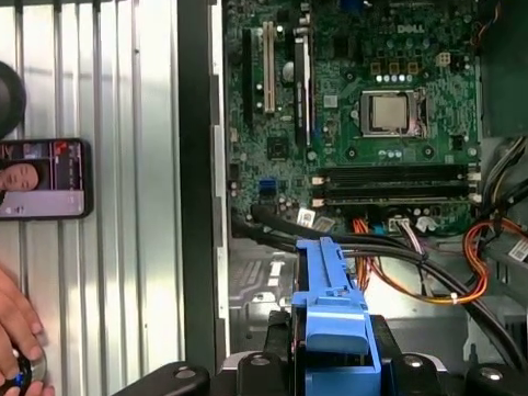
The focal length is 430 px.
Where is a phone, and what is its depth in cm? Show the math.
Location: (13, 179)
Opposite edges: (19, 141), (22, 220)
Size in the image = √((22 − 19)² + (220 − 141)²) = 79 px
Physical size ≈ 7.8 cm
Depth = focal length × physical size ÷ size in the image = 430 × 7.8 ÷ 79 = 42.5 cm
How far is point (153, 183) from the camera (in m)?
0.438
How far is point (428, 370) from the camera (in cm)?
10.4
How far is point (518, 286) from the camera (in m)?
0.351
